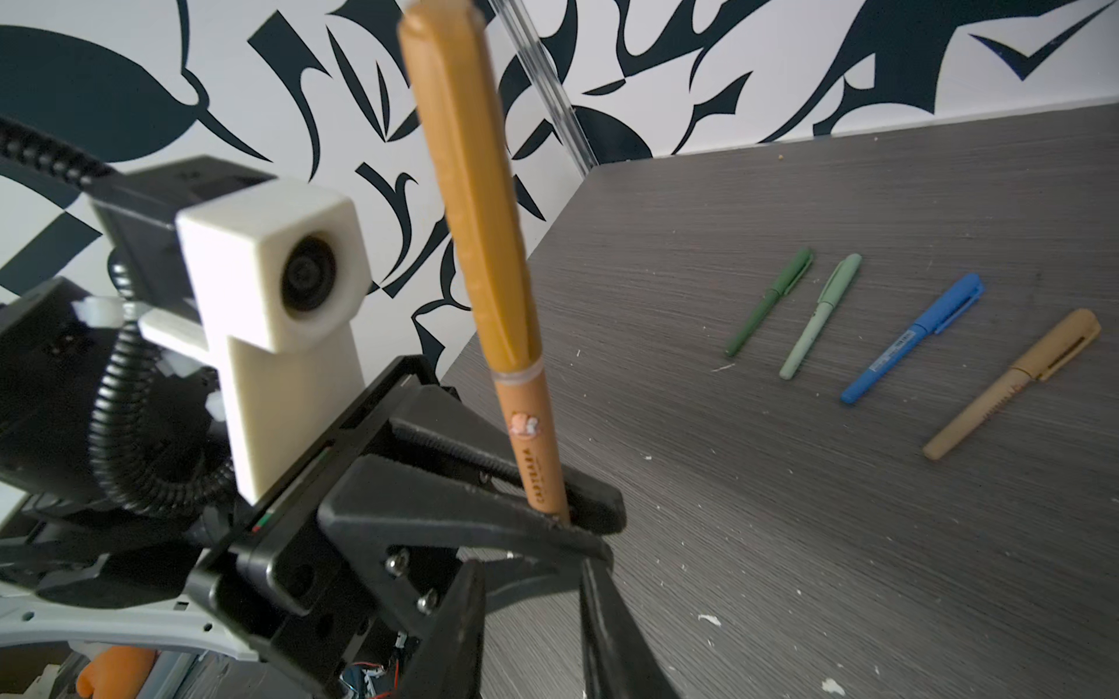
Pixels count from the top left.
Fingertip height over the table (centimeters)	27.9
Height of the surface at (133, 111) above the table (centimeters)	47.9
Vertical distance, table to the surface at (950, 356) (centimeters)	0.0
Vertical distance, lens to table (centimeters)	36.6
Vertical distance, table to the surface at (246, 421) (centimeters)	33.3
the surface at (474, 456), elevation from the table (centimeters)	28.0
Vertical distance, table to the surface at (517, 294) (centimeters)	32.8
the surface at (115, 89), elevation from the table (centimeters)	49.9
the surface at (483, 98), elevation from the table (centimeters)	35.4
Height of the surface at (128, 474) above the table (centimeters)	33.9
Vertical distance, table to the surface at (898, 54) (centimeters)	5.4
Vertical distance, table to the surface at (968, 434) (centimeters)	0.0
